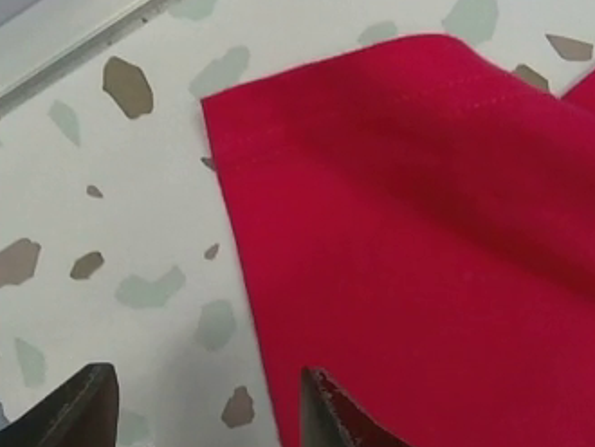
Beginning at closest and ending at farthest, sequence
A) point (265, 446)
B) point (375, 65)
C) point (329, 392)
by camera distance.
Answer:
point (329, 392) < point (265, 446) < point (375, 65)

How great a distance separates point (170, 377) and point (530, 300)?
3.92 inches

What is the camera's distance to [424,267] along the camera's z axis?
195 millimetres

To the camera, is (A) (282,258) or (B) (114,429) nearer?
(B) (114,429)

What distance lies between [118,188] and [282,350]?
6.5cm

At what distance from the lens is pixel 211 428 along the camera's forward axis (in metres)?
0.185

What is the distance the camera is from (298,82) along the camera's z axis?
0.205 m

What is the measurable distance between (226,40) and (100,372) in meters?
0.113

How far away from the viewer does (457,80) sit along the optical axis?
20.4 centimetres

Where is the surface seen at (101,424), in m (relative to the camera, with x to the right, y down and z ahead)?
(-0.035, 0.036, 0.122)

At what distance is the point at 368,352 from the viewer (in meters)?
0.190

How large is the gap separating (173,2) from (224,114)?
1.61 inches

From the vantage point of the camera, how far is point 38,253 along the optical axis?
19.4 cm

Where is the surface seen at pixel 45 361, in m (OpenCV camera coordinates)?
(-0.070, 0.038, 0.188)

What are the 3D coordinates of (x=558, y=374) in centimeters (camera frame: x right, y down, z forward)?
(6.9, 4.0, 18.9)

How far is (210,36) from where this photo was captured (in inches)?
8.20

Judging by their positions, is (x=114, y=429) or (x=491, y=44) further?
(x=491, y=44)

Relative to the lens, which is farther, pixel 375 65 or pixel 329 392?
pixel 375 65

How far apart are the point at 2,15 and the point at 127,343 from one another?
0.363ft

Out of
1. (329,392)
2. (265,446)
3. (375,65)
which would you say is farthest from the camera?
(375,65)

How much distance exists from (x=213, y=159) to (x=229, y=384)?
6.3 centimetres

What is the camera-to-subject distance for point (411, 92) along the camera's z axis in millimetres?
204

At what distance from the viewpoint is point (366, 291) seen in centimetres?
19.3
